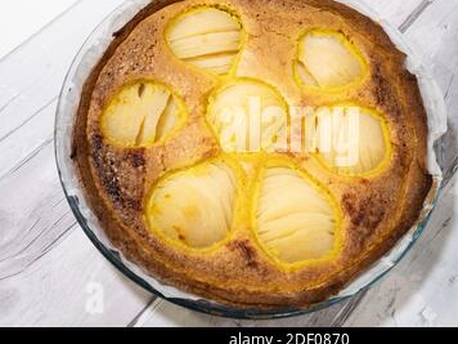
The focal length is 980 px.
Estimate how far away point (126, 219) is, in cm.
68.9
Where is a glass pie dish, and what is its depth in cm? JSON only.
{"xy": [98, 52], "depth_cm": 75.6}
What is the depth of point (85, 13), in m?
0.83
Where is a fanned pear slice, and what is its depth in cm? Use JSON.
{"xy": [293, 217], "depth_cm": 68.0}
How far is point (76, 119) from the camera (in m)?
0.71
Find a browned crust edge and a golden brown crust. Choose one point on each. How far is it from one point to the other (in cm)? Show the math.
Browned crust edge: at (251, 298), depth ≈ 68.3 cm
Golden brown crust: at (197, 143), depth ≈ 69.6 cm
Gap across the image ≈ 11.4 cm
Depth gap = 69.6 - 68.3 = 1.3 cm
Straight-line distance = sqrt(gap across the image^2 + depth gap^2) = sqrt(11.4^2 + 1.3^2) = 11.5 cm
